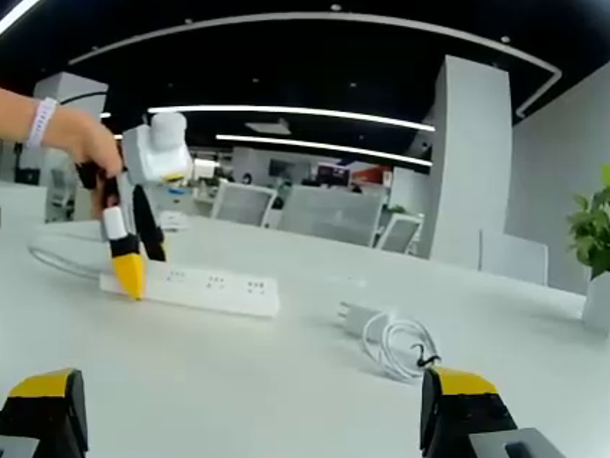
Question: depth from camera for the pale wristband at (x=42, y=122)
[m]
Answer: 0.21 m

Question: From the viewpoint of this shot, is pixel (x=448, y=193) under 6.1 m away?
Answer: yes

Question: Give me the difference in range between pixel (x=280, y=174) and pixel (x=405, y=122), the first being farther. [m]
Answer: 0.88 m

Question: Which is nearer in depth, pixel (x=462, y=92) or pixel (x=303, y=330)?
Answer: pixel (x=303, y=330)

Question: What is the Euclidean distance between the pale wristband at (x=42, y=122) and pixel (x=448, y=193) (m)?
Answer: 2.75 m

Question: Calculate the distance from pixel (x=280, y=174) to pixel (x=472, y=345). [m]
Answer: 4.94 m

